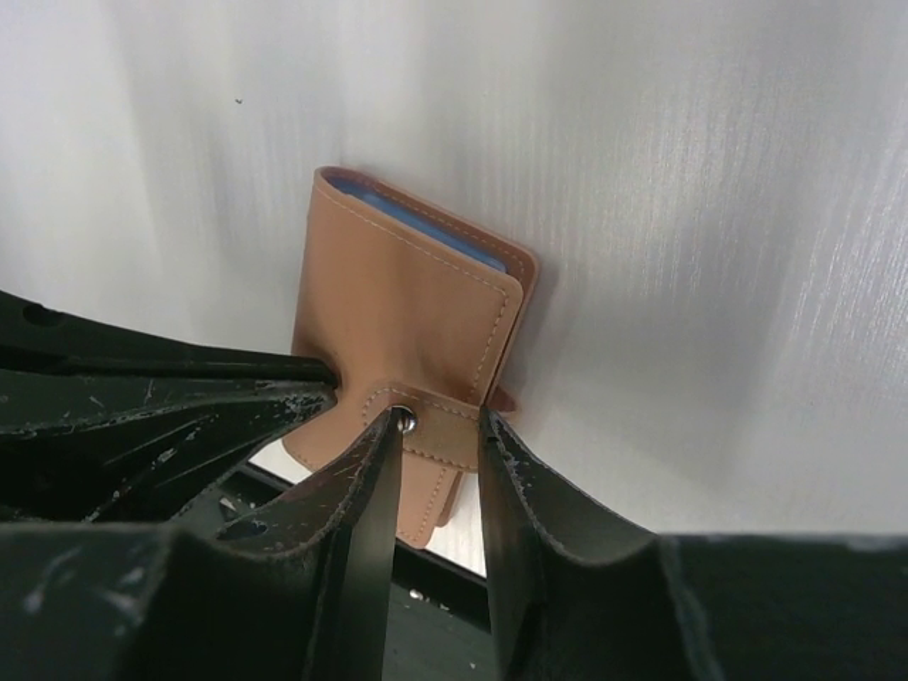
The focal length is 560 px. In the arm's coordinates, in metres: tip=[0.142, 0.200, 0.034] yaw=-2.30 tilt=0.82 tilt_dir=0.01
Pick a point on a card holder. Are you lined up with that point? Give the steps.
Card holder: at (405, 312)
Spot straight below the gripper: (451, 414)
Error right in the picture ≈ -0.017 m
Error up in the picture ≈ 0.026 m
Picture right, in the arm's axes = (cos(yaw), sin(yaw)) = (cos(-2.30), sin(-2.30)) = (-0.666, -0.746)
Picture up, in the arm's axes = (-sin(yaw), cos(yaw)) = (0.746, -0.666)
Move = error right × picture right + error up × picture up = -0.017 × (-0.666, -0.746) + 0.026 × (0.746, -0.666) = (0.031, -0.005) m
Target = tip + move = (0.142, 0.200) + (0.031, -0.005) = (0.173, 0.195) m
Distance to move = √(0.031² + (-0.005)²) = 0.031 m
Lined up (within 0.02 m)? 0.031 ≥ 0.02, so no
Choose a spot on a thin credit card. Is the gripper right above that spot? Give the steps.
Thin credit card: at (389, 206)
Spot straight below the gripper: (451, 414)
Error right in the picture ≈ -0.029 m
Error up in the picture ≈ 0.055 m
Picture right, in the arm's axes = (cos(yaw), sin(yaw)) = (cos(-2.30), sin(-2.30)) = (-0.666, -0.746)
Picture up, in the arm's axes = (-sin(yaw), cos(yaw)) = (0.746, -0.666)
Move = error right × picture right + error up × picture up = -0.029 × (-0.666, -0.746) + 0.055 × (0.746, -0.666) = (0.060, -0.015) m
Target = tip + move = (0.142, 0.200) + (0.060, -0.015) = (0.202, 0.185) m
Distance to move = √(0.060² + (-0.015)²) = 0.062 m
Lined up (within 0.02 m)? 0.062 ≥ 0.02, so no
